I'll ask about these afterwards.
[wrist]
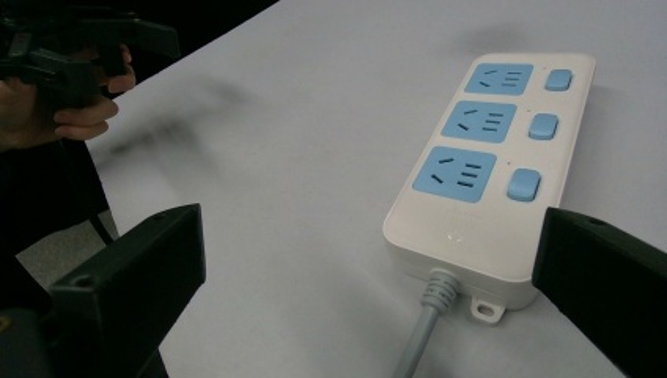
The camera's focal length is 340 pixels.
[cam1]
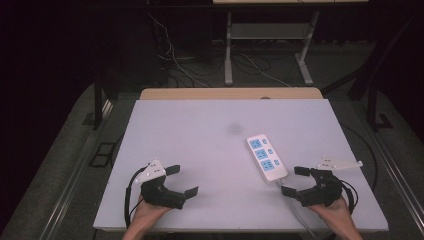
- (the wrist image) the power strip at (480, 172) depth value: 0.169 m.
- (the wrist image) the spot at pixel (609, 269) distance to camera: 0.071 m.
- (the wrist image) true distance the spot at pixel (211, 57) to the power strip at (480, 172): 0.450 m.
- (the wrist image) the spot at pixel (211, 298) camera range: 0.211 m.
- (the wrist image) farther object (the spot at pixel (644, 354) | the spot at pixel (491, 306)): The spot at pixel (491, 306).
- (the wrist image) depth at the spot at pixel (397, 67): 0.314 m.
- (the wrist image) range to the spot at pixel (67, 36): 0.282 m.
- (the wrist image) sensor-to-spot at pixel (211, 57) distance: 0.496 m.
